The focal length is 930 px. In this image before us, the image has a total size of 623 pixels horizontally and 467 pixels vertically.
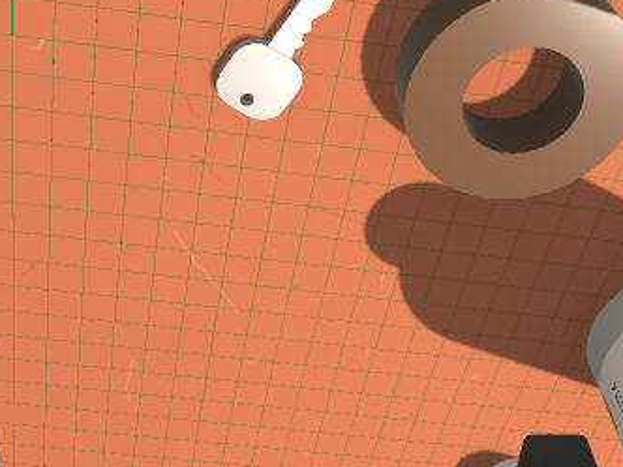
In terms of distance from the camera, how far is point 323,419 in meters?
0.350

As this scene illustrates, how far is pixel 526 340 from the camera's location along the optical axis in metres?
0.331

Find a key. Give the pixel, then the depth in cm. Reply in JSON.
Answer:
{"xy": [273, 59], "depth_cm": 25.6}

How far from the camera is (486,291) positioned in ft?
1.037

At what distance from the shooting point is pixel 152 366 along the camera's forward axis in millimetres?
329

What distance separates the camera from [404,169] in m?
0.285

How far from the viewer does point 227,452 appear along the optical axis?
0.359 meters

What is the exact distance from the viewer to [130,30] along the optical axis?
0.252 meters

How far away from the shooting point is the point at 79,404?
1.111 ft
